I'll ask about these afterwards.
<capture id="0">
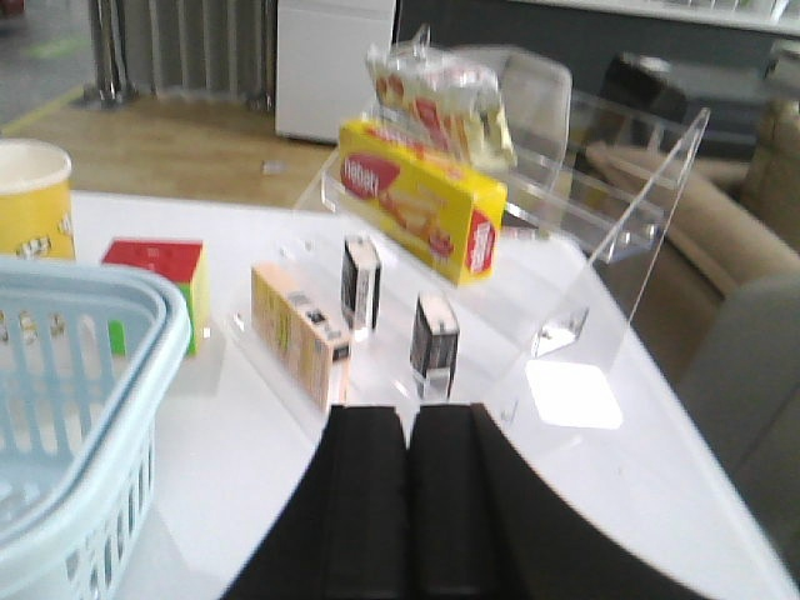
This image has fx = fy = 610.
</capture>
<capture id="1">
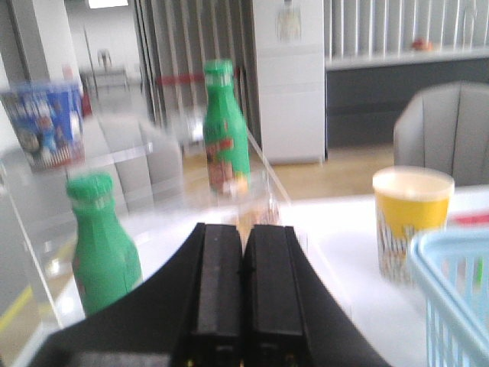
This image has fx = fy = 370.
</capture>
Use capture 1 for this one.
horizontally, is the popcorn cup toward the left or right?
Right.
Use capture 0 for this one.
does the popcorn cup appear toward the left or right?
Left.
